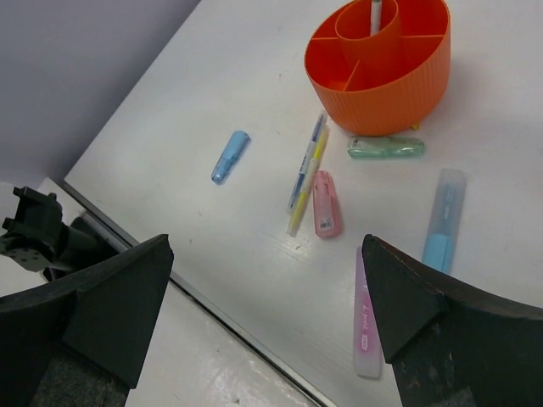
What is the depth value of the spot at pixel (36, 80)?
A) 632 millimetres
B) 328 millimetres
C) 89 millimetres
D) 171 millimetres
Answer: A
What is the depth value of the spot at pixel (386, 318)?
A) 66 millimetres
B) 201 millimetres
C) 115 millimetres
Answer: C
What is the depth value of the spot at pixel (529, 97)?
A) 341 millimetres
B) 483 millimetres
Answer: A
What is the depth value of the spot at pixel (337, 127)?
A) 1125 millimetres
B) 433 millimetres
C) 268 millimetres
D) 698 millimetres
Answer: B
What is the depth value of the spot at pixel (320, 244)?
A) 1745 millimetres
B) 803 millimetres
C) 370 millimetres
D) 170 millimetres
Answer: C
